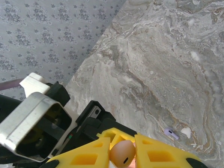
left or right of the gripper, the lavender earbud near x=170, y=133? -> right
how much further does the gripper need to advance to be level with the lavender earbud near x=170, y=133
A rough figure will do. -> 6 inches
